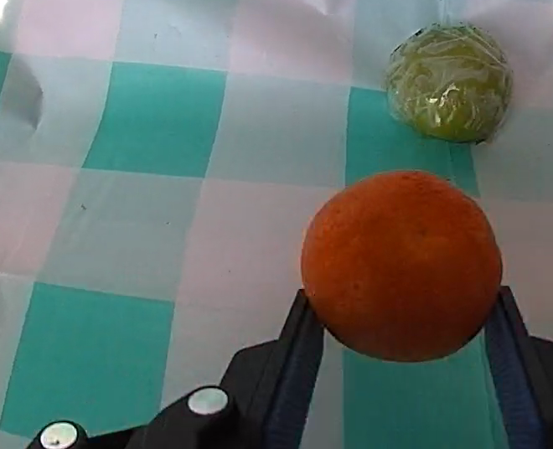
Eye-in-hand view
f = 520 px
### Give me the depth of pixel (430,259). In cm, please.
9.7 centimetres

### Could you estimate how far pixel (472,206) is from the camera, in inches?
4.2 inches

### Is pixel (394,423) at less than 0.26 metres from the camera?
Yep

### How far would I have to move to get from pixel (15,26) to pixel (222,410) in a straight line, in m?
0.225 metres

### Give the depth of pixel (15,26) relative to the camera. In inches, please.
8.8 inches

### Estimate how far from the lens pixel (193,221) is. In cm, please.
19.5 centimetres

